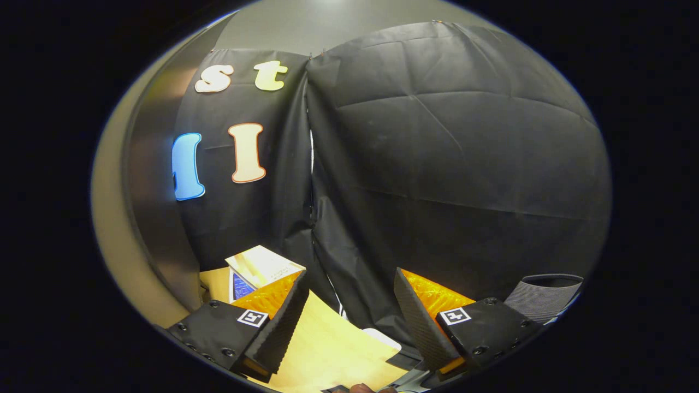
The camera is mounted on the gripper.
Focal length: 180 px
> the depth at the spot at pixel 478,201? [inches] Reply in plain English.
The spot at pixel 478,201 has a depth from the camera of 14.8 inches.
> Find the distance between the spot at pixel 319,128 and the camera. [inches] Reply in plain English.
The spot at pixel 319,128 appears at a camera distance of 29.0 inches.
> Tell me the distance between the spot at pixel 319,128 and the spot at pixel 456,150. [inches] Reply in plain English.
The estimated distance from the spot at pixel 456,150 to the spot at pixel 319,128 is 23.7 inches.
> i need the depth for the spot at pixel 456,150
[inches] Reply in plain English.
Measured from the camera, the spot at pixel 456,150 is 15.1 inches away.
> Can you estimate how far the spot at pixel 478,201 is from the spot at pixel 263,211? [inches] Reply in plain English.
The straight-line distance between the spot at pixel 263,211 and the spot at pixel 478,201 is 33.1 inches.
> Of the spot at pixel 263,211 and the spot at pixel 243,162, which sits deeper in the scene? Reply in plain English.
In this photo, of the spot at pixel 263,211 and the spot at pixel 243,162, the more distant one is the spot at pixel 263,211.
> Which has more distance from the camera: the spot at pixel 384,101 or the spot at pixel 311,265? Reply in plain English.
From the camera's viewpoint, the farther of the spot at pixel 311,265 and the spot at pixel 384,101 is the spot at pixel 311,265.
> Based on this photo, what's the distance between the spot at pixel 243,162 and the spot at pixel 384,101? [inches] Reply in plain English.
Measured in 3D, the distance from the spot at pixel 243,162 to the spot at pixel 384,101 is 24.4 inches.
